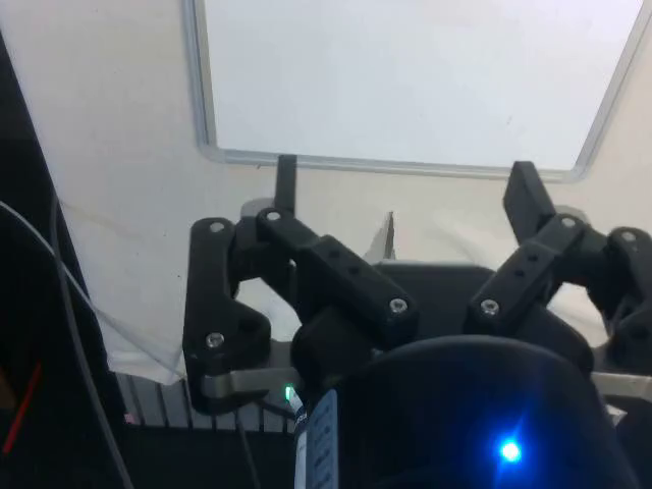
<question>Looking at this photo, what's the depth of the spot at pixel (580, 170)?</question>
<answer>The image puts the spot at pixel (580, 170) at a depth of 64.9 cm.</answer>
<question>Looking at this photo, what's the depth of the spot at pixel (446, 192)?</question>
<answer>The image puts the spot at pixel (446, 192) at a depth of 67.4 cm.</answer>
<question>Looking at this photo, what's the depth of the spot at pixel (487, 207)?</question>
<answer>The image puts the spot at pixel (487, 207) at a depth of 68.8 cm.</answer>
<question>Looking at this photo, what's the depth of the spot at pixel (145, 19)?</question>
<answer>The image puts the spot at pixel (145, 19) at a depth of 53.8 cm.</answer>
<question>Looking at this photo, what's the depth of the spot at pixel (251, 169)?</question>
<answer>The image puts the spot at pixel (251, 169) at a depth of 66.0 cm.</answer>
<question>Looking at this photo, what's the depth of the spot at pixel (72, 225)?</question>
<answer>The image puts the spot at pixel (72, 225) at a depth of 72.5 cm.</answer>
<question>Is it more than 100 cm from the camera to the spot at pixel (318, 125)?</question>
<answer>No.</answer>
